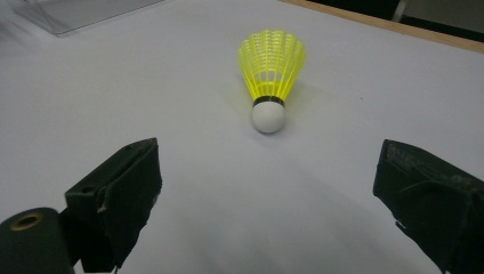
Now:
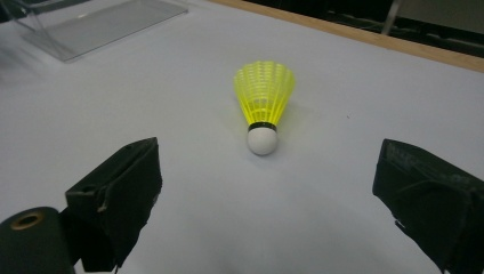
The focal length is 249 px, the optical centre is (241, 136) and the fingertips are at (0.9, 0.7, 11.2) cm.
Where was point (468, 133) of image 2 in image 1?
out of view
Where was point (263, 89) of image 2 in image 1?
[271, 61]
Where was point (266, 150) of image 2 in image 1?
[272, 128]
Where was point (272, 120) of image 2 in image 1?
[280, 94]
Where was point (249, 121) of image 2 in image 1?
[254, 96]
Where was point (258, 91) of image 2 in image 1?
[265, 63]
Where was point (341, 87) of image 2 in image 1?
[353, 69]
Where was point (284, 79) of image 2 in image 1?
[294, 51]
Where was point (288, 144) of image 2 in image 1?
[295, 123]
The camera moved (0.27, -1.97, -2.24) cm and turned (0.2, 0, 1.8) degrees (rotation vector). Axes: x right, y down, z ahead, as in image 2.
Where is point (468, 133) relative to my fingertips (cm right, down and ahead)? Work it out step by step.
Match in image 1: out of view, so can't triangulate
Estimated depth ≈ 24.5 cm
Right of the camera ≈ 22.6 cm
Down from the camera ≈ -0.4 cm
Offset = (right, down, depth) - fingertips = (22.6, -0.4, 24.5) - (0.9, 0.7, 11.2) = (21.7, -1.1, 13.3) cm
Would the fingertips close on that exact spot? no
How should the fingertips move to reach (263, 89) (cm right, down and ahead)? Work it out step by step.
Match in image 1: (271, 61)
Lens distortion: small
Without the rotation = (271, 61) rotated by (-0.2, 0, -1.8) degrees = (269, 61)
Disparity in y = 61 - 89 = -28 px
Pixels from centre = 61 - 136 = -75 px
Depth = (focal length * move down - pixels from centre * move ahead) / disparity = (249 * (-1.97) - (-75) * (-2.24)) / (-28) = (-490.53 - 168) / (-28) = -658.53 / (-28) = 23.5 cm
Right of the camera = (x - centre x) * depth / focal length = (263 - 241) * 23.5 / 249 = 2.1 cm
Down from the camera = (y - centre y) * depth / focal length = (89 - 136) * 23.5 / 249 = -4.4 cm
Offset = (right, down, depth) - fingertips = (2.1, -4.4, 23.5) - (0.9, 0.7, 11.2) = (1.2, -5.1, 12.3) cm
Would the fingertips close on that exact spot? no
